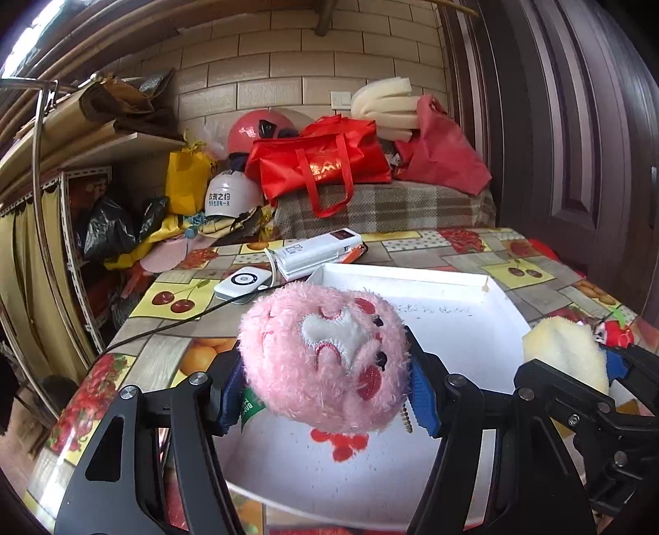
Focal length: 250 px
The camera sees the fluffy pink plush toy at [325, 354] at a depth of 3.0 inches.
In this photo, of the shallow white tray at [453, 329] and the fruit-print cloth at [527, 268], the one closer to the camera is the shallow white tray.
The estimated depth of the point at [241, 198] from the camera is 29.6 inches.
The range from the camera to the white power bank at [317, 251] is 16.2 inches.
